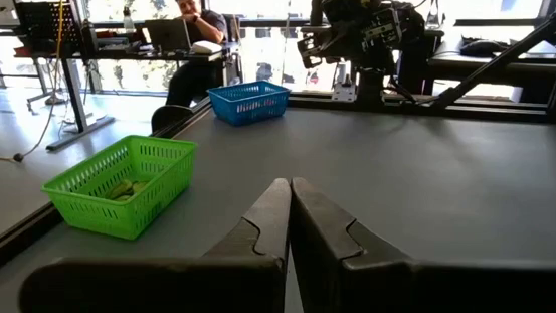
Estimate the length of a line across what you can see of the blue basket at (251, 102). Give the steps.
True span ≈ 16.1 cm
Edges: (213, 109), (287, 97)
Span in the image = √((287 - 213)² + (109 - 97)²) = 75 px
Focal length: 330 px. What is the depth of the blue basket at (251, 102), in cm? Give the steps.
Depth = focal length × true span / span in the image = 330 × 16.1 / 75 = 70.8 cm
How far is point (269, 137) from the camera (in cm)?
60.5
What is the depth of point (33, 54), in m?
2.331
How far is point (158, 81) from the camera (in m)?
3.786
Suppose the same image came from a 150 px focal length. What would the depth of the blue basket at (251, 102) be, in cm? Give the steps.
Depth = focal length × true span / span in the image = 150 × 16.1 / 75 = 32.2 cm
